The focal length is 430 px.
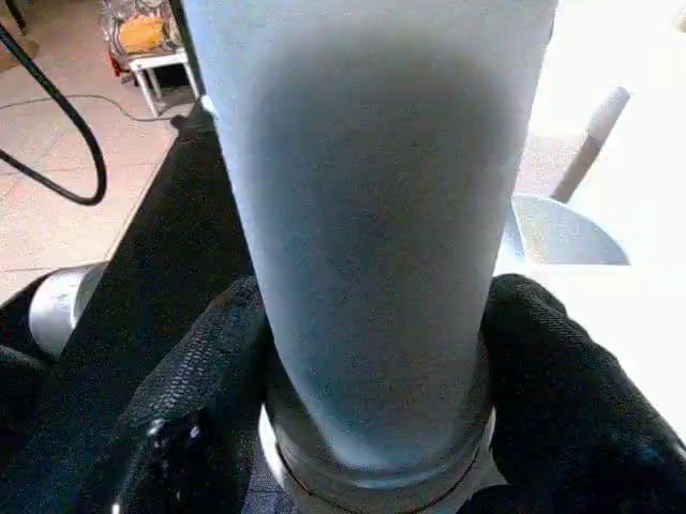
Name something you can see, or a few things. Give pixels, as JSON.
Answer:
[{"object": "small cluttered stand", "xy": [150, 44]}, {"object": "loose black cable", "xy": [100, 169]}]

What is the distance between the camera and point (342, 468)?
0.304ft

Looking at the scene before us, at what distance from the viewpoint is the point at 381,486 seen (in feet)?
0.303

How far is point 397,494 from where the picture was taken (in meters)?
0.093

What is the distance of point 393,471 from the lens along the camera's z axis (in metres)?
0.092

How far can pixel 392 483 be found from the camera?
92 mm

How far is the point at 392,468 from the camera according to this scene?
91 millimetres
